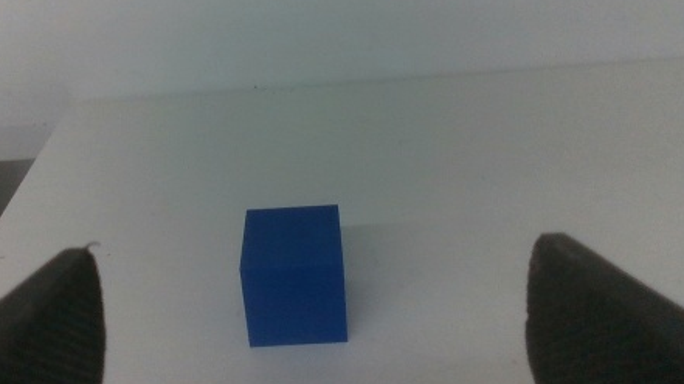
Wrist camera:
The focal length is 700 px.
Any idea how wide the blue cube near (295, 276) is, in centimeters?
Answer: ~5 cm
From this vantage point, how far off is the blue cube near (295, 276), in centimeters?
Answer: ~34 cm
